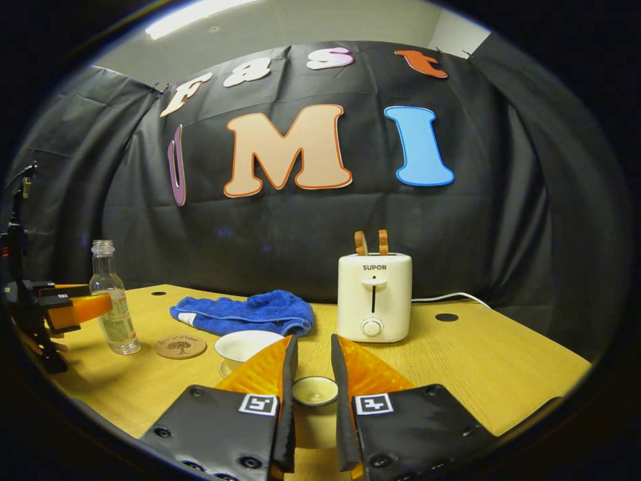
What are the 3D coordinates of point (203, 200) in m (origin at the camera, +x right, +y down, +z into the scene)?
(-0.397, -0.156, 0.633)

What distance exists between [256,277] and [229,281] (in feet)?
0.373

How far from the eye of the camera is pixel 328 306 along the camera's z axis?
22.77 inches

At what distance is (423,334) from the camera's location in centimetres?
33.8

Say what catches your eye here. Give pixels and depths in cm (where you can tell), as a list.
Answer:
- bottle [121,330]
- crumpled blue cloth [246,313]: 39.8 cm
- table [490,361]
- small teacup lid [315,391]: 8.4 cm
- coaster [181,347]: 26.0 cm
- white toaster [374,297]: 31.8 cm

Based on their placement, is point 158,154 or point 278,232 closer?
point 278,232

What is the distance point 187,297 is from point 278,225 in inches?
13.75

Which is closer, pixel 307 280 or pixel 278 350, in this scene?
pixel 278 350

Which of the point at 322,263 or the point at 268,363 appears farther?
the point at 322,263

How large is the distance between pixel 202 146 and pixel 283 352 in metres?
0.813

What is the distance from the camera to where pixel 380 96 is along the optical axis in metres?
0.515

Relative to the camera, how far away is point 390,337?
0.306 meters

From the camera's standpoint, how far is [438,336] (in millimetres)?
316

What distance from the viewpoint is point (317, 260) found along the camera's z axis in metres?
0.587

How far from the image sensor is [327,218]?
1.860 ft

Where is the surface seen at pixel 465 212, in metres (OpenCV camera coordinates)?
(0.391, -0.087, 0.472)

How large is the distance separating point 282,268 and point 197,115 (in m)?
0.819

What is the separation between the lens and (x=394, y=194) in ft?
1.722
